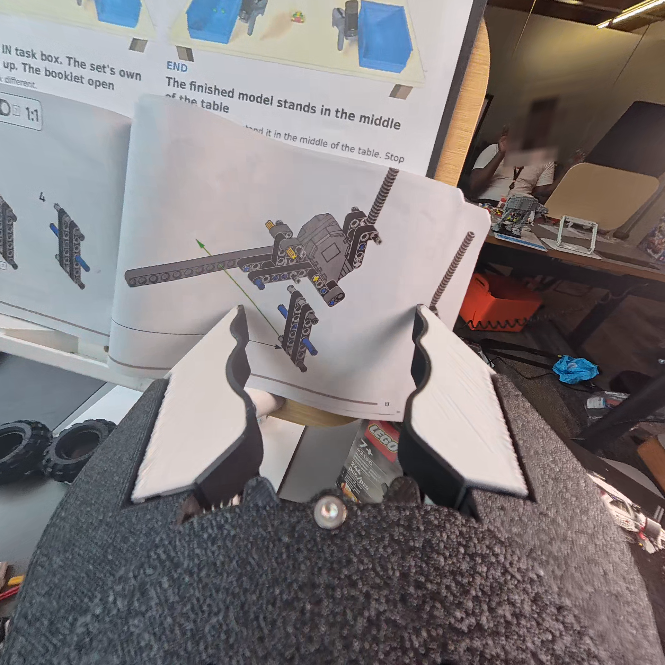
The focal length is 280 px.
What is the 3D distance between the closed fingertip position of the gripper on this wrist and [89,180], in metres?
0.15

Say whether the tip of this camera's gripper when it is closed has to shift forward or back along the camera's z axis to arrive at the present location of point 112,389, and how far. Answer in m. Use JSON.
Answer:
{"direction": "forward", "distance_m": 0.173}

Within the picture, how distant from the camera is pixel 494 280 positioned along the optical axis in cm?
177.6

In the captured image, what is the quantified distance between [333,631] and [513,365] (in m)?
1.98

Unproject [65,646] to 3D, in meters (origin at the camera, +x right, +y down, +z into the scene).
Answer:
(-0.037, 0.044, 0.039)

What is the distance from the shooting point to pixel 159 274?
0.14m

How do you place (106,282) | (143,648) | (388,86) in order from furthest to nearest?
1. (106,282)
2. (388,86)
3. (143,648)

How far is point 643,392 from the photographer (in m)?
0.32

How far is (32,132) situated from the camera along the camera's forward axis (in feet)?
0.50

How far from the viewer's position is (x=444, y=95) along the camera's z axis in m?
0.12

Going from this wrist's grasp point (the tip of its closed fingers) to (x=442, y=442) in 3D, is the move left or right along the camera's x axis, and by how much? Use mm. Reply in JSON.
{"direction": "right", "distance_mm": 27}

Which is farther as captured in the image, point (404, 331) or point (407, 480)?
point (404, 331)

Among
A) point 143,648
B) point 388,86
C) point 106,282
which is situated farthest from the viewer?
point 106,282

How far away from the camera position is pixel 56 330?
0.563 feet

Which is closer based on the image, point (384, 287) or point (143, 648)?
point (143, 648)

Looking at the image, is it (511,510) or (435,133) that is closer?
(511,510)

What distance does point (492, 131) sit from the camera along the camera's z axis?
2359mm

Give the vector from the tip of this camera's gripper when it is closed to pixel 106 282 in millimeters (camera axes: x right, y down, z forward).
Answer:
(-133, -15, 11)

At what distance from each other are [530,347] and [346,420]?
2103mm

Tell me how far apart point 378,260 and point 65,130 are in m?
0.18

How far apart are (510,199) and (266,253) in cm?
146.8

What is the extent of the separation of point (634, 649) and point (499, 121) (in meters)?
3.48

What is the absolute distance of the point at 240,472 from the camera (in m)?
0.07

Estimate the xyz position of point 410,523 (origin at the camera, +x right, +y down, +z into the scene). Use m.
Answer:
(0.014, 0.034, 0.050)

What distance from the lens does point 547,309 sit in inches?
79.51

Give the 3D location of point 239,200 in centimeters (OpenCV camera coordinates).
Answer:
(-4.4, -6.3, 13.2)

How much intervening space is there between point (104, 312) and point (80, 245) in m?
0.04
